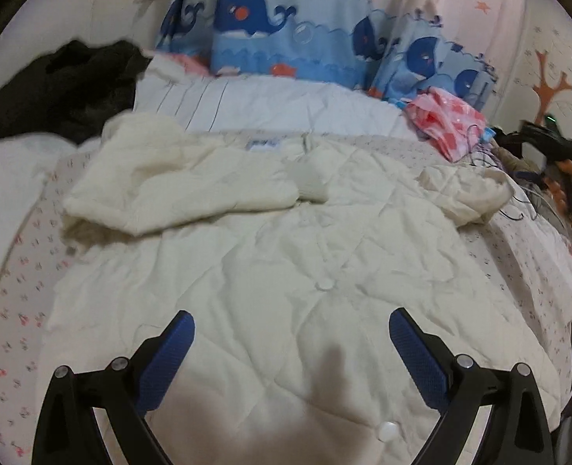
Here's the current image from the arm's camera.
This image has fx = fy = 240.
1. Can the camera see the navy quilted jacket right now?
No.
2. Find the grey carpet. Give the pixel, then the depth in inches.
The camera can't see the grey carpet from here.
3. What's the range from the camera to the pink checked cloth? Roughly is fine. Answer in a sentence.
By my estimate, the pink checked cloth is 24 inches from the camera.
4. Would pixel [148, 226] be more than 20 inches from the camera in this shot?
No.
